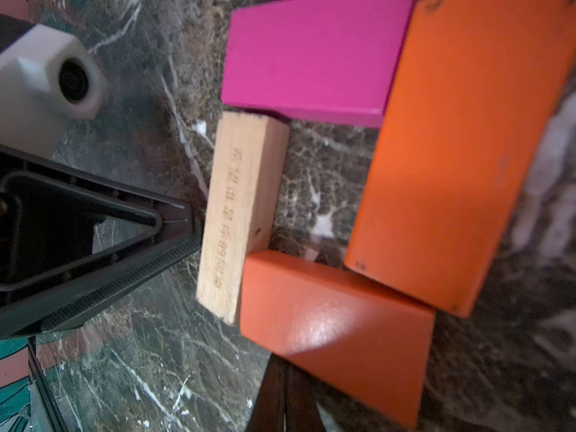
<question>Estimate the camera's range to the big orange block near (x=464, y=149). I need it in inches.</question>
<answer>About 2.0 in.</answer>
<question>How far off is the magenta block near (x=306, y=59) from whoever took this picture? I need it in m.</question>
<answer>Approximately 0.071 m.</answer>
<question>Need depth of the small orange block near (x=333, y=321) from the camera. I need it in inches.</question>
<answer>Roughly 2.7 in from the viewpoint.</answer>
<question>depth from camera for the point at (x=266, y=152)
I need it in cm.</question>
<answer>Looks like 8.4 cm.</answer>
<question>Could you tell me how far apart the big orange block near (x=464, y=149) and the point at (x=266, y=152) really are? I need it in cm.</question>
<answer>5.5 cm</answer>
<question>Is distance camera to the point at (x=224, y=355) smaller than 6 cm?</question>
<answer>No.</answer>
